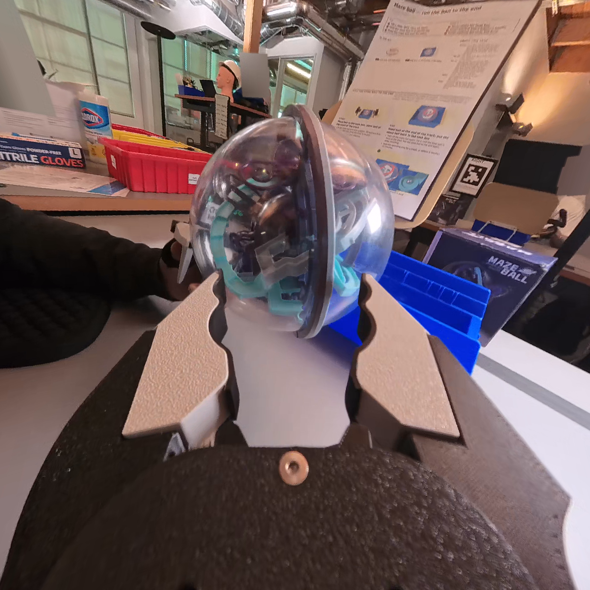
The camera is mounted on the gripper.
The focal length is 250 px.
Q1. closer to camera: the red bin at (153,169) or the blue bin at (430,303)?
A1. The blue bin is nearer.

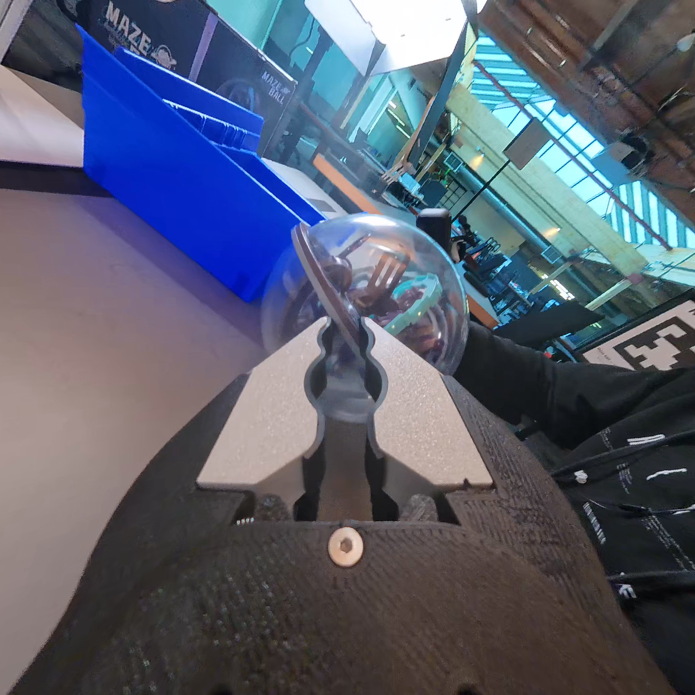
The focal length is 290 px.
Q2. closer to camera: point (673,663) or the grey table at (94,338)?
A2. The grey table at (94,338) is nearer.

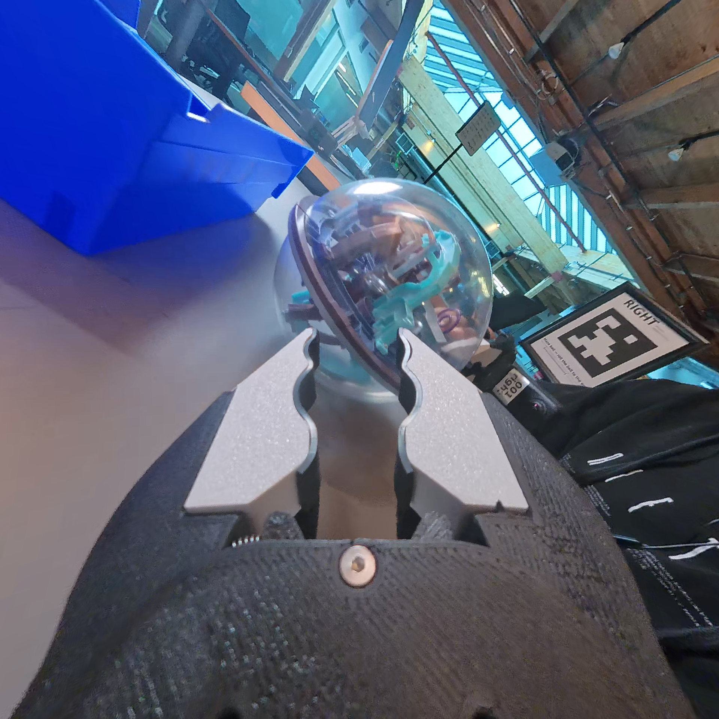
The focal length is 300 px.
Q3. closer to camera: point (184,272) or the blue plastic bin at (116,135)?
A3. The blue plastic bin at (116,135) is nearer.

